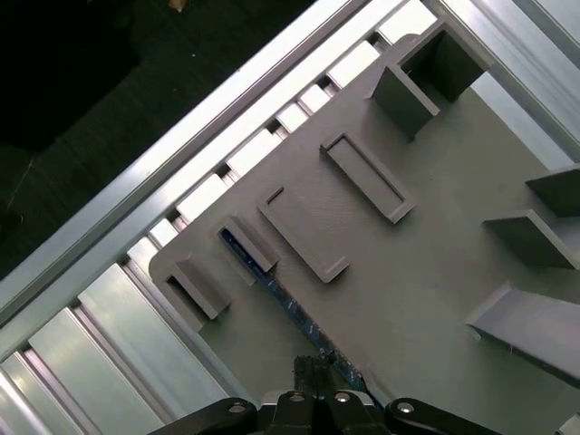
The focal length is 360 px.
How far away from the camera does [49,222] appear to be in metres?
1.06

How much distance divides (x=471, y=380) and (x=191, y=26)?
118.3cm

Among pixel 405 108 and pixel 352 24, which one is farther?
pixel 352 24

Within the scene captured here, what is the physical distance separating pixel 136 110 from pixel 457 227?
1.08m

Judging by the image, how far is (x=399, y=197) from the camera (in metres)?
0.19

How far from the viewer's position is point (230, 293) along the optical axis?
20.3 centimetres

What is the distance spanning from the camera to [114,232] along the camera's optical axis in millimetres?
213

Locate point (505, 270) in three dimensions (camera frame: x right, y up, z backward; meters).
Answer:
(0.119, -0.027, -0.196)

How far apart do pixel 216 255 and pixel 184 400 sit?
0.09 m

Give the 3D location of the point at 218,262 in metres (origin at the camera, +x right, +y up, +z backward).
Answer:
(-0.040, -0.023, -0.203)

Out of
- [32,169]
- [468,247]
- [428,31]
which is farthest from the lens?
[32,169]

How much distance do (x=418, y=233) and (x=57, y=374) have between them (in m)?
0.23

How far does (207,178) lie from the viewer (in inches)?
8.37

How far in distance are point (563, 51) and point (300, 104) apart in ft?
0.51

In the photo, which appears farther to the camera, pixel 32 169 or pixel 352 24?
pixel 32 169

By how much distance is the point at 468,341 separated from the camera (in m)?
0.20

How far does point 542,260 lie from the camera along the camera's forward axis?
17.6cm

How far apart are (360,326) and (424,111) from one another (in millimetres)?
116

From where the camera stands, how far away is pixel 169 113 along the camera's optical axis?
106.3 cm

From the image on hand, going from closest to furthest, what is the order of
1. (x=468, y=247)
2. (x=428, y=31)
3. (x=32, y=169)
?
(x=428, y=31) → (x=468, y=247) → (x=32, y=169)

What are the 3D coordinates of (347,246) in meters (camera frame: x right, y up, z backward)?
(0.033, -0.014, -0.201)

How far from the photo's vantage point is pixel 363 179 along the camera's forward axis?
0.630ft

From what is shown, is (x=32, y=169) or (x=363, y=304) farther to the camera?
(x=32, y=169)
